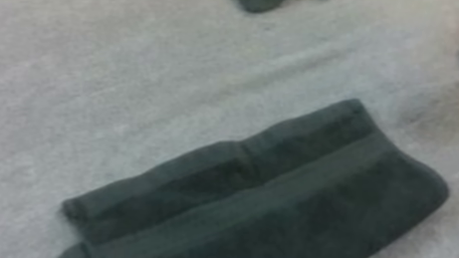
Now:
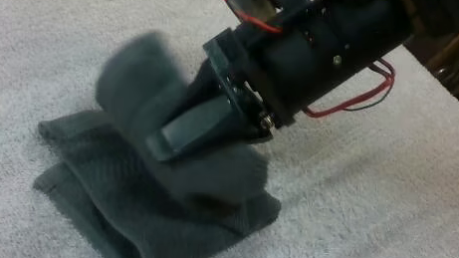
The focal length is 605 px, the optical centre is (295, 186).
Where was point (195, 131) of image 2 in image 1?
moved
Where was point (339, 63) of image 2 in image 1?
moved
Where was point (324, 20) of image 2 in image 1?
moved
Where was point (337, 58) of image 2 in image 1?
moved
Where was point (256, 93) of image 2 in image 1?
moved
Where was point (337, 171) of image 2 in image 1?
out of view
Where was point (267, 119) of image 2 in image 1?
moved
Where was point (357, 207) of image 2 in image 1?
out of view
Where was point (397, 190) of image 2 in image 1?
out of view
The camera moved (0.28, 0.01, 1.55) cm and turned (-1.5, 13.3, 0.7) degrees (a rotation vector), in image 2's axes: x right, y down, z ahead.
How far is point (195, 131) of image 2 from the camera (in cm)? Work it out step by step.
Same point in image 1: it moved, so can't triangulate
Estimated depth ≈ 34.0 cm
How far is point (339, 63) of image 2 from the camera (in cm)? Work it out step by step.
Same point in image 1: it moved, so can't triangulate
Estimated depth ≈ 32.6 cm
